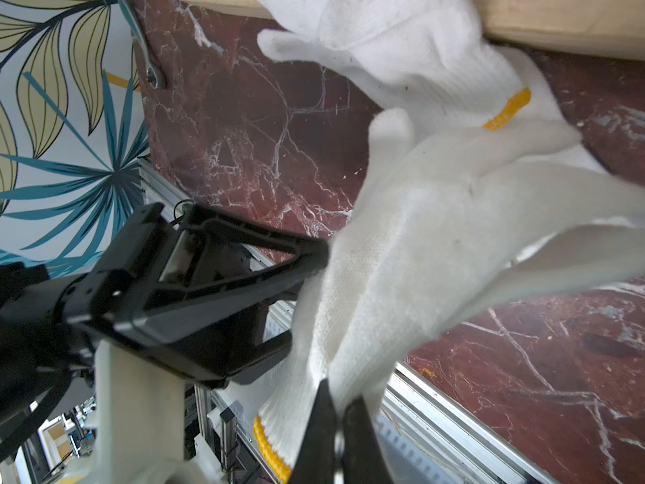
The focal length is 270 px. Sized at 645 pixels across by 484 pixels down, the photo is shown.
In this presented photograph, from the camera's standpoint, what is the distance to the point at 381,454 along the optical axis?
0.065 m

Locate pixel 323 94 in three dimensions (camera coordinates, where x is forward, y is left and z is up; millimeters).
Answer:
(267, -2, 136)

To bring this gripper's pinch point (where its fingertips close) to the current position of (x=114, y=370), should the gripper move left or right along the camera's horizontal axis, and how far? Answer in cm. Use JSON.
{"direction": "left", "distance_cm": 10.1}

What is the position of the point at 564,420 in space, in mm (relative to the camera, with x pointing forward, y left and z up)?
(210, -196, -134)

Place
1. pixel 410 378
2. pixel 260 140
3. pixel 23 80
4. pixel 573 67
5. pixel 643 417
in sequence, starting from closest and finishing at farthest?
pixel 573 67 → pixel 643 417 → pixel 410 378 → pixel 260 140 → pixel 23 80

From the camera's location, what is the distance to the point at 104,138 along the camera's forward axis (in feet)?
1.919

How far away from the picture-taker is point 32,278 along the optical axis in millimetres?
199

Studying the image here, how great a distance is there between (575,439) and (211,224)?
31.1 cm

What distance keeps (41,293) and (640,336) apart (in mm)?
372

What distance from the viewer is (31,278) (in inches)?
7.80

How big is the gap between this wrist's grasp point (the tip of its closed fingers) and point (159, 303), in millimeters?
85

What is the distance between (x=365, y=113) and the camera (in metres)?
0.244

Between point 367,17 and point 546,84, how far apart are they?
11.2 centimetres

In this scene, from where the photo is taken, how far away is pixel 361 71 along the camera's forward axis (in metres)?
0.203

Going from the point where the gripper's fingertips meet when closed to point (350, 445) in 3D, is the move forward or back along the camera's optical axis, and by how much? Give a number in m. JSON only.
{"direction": "back", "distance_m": 0.028}

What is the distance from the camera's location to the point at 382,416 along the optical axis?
1.161 ft

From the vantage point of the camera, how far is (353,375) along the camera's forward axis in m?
0.083

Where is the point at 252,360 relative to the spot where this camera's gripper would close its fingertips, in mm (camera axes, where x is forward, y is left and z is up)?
(64, 46, -14)

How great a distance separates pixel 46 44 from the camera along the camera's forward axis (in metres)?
0.474

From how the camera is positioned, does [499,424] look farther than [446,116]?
Yes

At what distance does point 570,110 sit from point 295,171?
248 mm

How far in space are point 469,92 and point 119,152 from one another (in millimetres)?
707

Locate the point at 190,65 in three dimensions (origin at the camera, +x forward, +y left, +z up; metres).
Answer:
(0.401, 0.190, 0.238)

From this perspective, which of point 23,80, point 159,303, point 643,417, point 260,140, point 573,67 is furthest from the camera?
point 23,80

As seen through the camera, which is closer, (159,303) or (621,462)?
(159,303)

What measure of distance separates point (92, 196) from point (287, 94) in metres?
0.561
